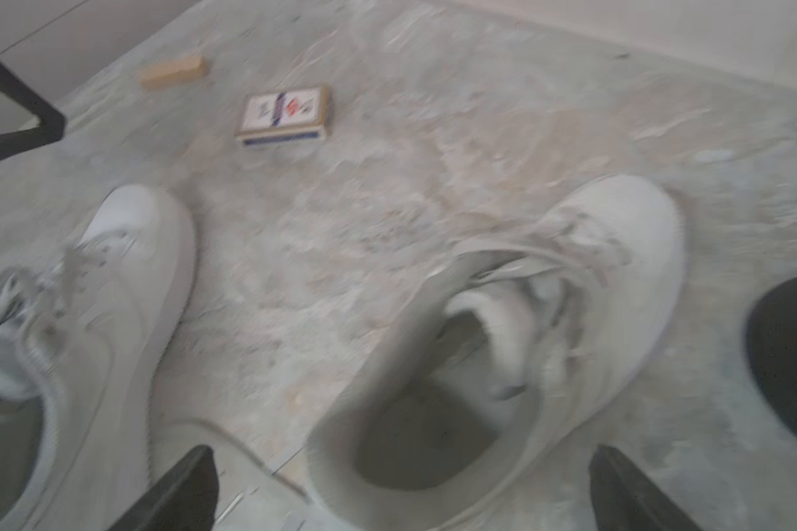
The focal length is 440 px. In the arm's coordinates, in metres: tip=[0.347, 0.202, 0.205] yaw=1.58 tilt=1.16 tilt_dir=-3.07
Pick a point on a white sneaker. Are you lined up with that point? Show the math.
White sneaker: at (89, 310)
Going straight down, the gripper lands at: (434, 526)
Gap right in the image: about -0.226 m
Gap up in the image: about 0.117 m
Image right, in the arm's axes = (cos(yaw), sin(yaw)) = (cos(1.58), sin(1.58)) = (-0.009, 1.000)
Image up, in the arm's axes = (-sin(yaw), cos(yaw)) = (-1.000, -0.009)
Move = gap right * image right + gap up * image up = -0.226 * (-0.009, 1.000) + 0.117 * (-1.000, -0.009) = (-0.115, -0.227) m
New position = tip + move = (0.347, 0.202) + (-0.115, -0.227) = (0.232, -0.025) m
Length of the move = sqrt((-0.115)^2 + (-0.227)^2) = 0.254 m
Lined up (within 0.02 m)? 0.254 >= 0.02, so no
